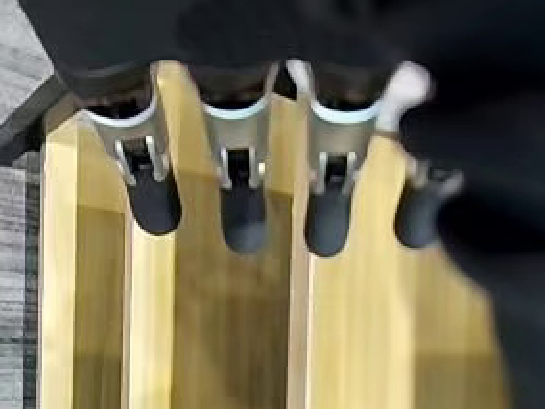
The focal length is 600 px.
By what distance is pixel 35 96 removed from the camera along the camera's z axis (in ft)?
1.815

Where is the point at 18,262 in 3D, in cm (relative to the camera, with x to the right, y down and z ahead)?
(-26.2, 6.3, 65.5)

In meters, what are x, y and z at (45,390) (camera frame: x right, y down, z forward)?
(-0.210, 0.172, 0.552)

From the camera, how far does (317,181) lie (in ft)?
0.510

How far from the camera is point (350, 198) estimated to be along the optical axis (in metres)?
0.162

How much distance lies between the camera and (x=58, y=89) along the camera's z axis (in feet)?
1.696

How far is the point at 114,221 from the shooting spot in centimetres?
60.7

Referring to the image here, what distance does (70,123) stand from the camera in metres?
0.598

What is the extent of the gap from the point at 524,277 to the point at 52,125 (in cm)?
56.0

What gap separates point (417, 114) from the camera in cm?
6.4

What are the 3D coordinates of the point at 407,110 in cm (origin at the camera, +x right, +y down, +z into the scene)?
(1.5, -1.0, 6.7)

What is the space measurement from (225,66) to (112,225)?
53.9 cm

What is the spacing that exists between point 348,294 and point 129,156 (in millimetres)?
174

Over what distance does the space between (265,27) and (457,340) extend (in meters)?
0.311

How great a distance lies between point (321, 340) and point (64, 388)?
0.365 m

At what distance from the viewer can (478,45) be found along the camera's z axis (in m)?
0.053

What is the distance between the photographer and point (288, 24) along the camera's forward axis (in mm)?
78
